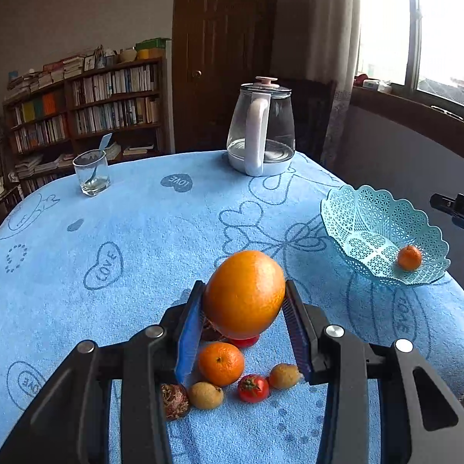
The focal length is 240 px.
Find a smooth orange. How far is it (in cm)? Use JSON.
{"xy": [245, 292], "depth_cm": 9.7}
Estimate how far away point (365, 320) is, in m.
0.232
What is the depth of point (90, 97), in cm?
139.3
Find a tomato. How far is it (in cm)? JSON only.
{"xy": [254, 389], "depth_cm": 15.6}
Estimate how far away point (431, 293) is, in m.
0.250
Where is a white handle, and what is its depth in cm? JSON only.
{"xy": [256, 128], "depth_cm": 38.6}
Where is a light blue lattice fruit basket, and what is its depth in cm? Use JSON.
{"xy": [369, 224], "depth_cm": 36.8}
